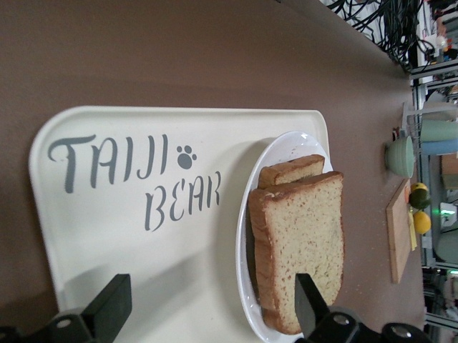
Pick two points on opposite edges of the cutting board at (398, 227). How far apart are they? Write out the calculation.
Actual span ≈ 27.2 cm
Endpoints: (397, 189), (400, 278)
Span in the image = √((400 − 397)² + (278 − 189)²) = 89 px
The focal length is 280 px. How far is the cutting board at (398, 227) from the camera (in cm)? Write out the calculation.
Distance = focal length × actual span / span in the image = 280 × 27.2 / 89 = 85.6 cm
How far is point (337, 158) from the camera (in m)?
0.48
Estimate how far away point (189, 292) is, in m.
0.22
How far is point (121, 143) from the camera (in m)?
0.18
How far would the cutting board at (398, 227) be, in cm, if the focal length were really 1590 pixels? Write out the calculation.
Distance = focal length × actual span / span in the image = 1590 × 27.2 / 89 = 485.9 cm
